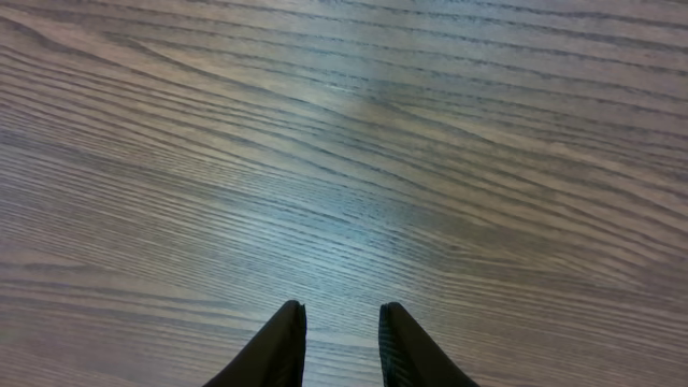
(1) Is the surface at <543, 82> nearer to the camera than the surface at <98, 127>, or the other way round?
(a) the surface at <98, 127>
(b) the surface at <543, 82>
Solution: b
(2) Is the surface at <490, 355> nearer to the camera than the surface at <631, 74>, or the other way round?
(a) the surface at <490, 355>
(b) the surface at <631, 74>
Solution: b
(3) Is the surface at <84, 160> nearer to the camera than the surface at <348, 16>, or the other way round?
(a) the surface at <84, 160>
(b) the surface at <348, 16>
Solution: b
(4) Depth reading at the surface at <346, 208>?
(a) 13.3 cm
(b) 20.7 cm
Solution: b
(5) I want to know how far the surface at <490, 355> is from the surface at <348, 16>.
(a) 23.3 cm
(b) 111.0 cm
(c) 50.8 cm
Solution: a
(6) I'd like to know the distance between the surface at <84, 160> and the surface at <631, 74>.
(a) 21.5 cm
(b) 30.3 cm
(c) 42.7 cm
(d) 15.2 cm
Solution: b
